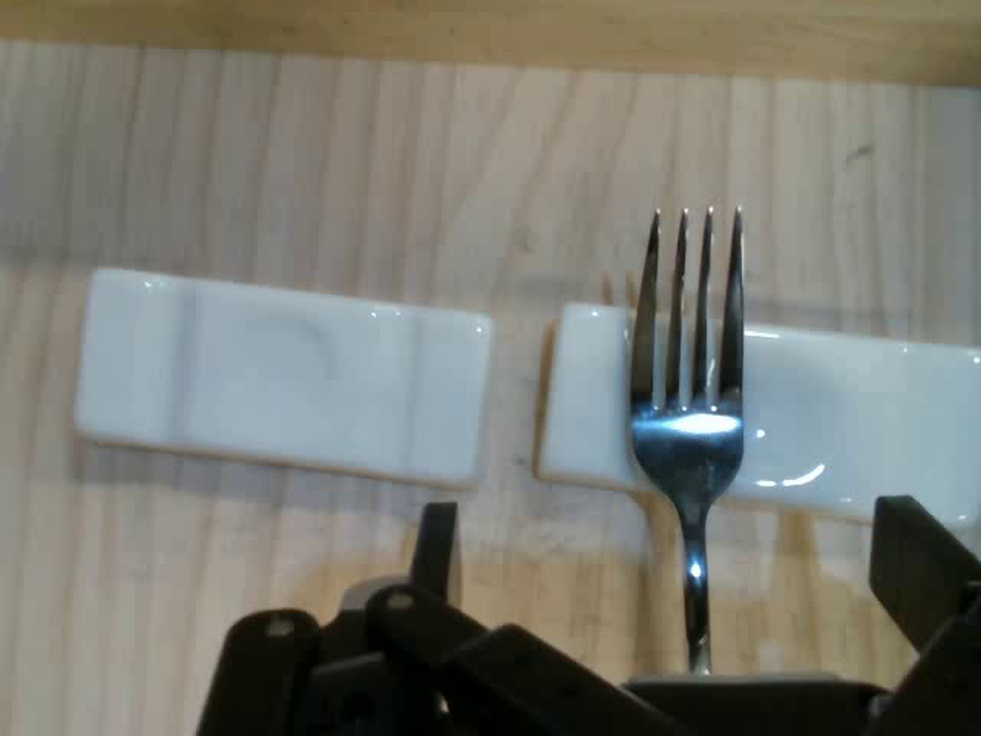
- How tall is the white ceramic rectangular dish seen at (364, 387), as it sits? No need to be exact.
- 21 mm.
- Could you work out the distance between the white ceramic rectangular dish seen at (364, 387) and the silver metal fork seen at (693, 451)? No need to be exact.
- 81 mm.
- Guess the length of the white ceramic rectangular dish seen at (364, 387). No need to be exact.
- 102 mm.
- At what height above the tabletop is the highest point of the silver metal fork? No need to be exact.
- 27 mm.
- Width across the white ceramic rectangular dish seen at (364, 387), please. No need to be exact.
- 43 mm.
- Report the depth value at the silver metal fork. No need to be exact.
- 216 mm.
